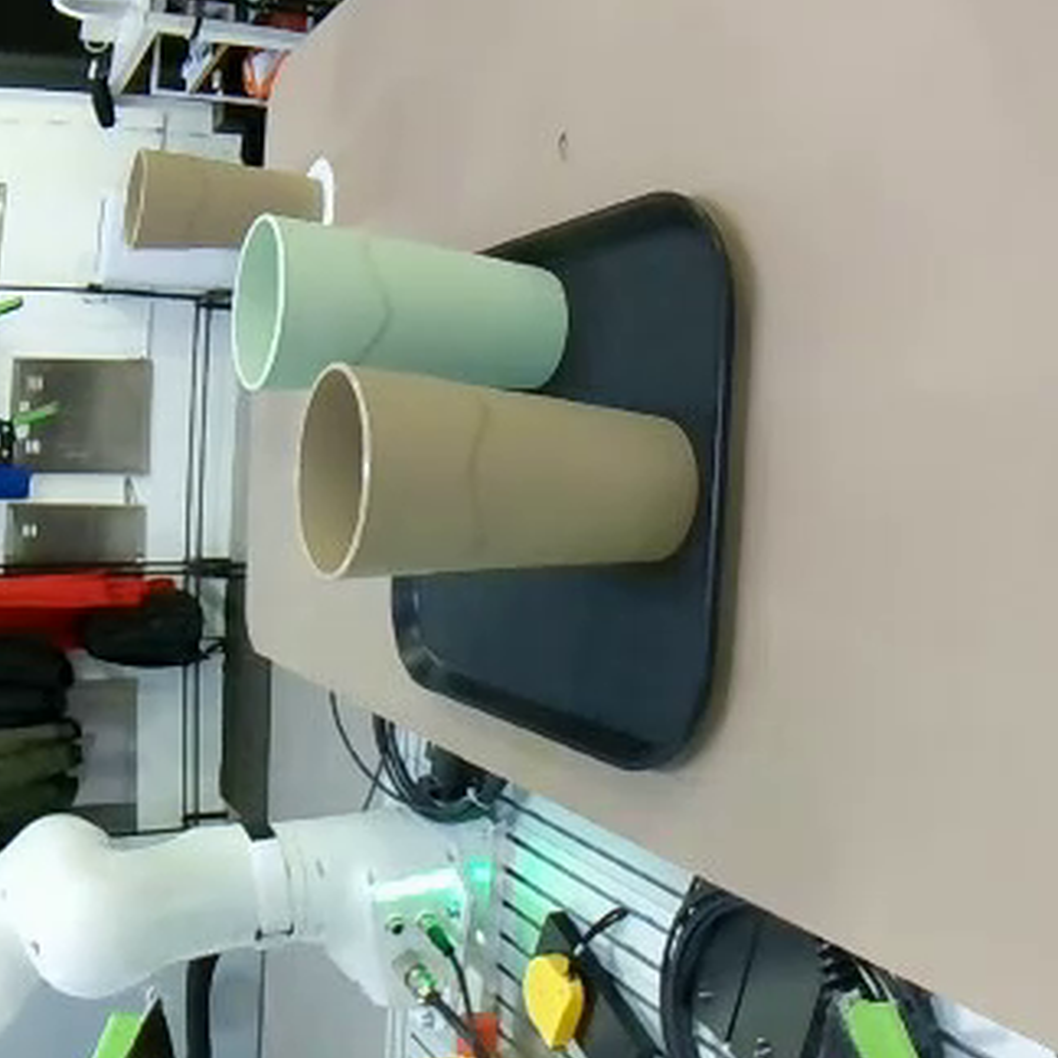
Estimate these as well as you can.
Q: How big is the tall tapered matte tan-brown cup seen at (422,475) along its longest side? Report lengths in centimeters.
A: 17.1 centimeters
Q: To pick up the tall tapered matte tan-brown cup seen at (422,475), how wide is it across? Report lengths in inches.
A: 2.8 inches
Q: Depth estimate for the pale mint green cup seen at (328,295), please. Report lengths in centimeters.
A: 51.7 centimeters
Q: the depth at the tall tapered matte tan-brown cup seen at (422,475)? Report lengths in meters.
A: 0.433 meters
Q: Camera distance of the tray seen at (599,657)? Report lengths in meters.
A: 0.579 meters
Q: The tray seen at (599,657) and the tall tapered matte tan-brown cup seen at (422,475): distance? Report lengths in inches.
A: 7.0 inches
